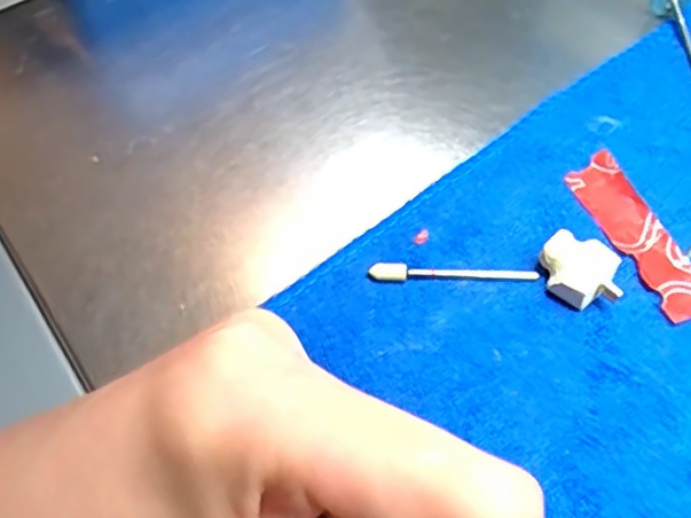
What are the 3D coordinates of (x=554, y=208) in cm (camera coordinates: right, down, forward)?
(6.5, -1.6, 22.1)

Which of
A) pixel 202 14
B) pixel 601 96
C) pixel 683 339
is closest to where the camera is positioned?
pixel 683 339

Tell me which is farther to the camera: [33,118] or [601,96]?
[33,118]

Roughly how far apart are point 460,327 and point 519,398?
0.086 ft

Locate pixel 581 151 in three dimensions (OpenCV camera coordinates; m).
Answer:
(0.078, -0.035, 0.234)

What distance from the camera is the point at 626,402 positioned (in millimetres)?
182

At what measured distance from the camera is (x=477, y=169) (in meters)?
0.231

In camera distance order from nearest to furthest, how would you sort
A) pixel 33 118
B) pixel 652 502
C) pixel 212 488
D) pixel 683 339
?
pixel 212 488
pixel 652 502
pixel 683 339
pixel 33 118

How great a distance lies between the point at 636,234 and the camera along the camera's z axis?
21.1 centimetres

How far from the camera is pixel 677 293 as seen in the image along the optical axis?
196 mm

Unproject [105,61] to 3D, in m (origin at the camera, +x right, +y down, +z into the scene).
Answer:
(-0.098, -0.081, 0.289)

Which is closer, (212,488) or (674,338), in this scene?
(212,488)

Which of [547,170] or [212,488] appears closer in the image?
[212,488]

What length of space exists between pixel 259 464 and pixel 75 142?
0.630 ft

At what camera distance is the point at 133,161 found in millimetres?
251

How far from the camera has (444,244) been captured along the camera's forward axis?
216 mm

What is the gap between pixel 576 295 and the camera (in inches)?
7.54

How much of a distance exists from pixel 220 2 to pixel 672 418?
0.811 ft

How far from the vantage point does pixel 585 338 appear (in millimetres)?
194

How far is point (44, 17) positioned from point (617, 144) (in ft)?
0.805

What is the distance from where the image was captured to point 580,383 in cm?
18.7

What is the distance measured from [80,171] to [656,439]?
0.202m

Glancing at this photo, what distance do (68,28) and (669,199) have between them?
0.246 metres
